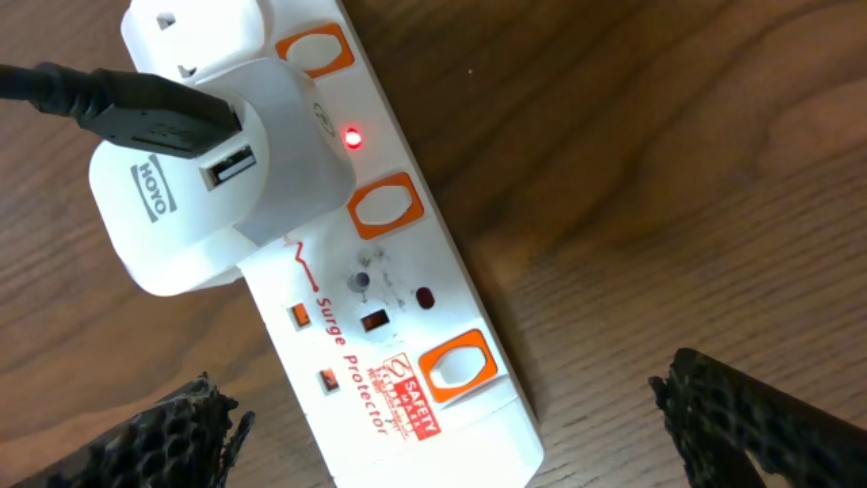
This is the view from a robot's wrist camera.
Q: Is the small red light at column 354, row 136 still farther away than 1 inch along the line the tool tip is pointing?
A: yes
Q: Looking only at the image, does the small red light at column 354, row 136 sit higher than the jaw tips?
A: yes
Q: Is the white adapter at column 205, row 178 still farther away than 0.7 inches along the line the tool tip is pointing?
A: yes
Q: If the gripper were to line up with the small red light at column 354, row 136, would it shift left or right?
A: left
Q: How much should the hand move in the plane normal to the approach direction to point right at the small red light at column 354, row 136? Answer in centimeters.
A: left: 2 centimeters and up: 4 centimeters
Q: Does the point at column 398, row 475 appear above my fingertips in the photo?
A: no
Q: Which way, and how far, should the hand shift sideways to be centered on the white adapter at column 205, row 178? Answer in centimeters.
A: left: 5 centimeters
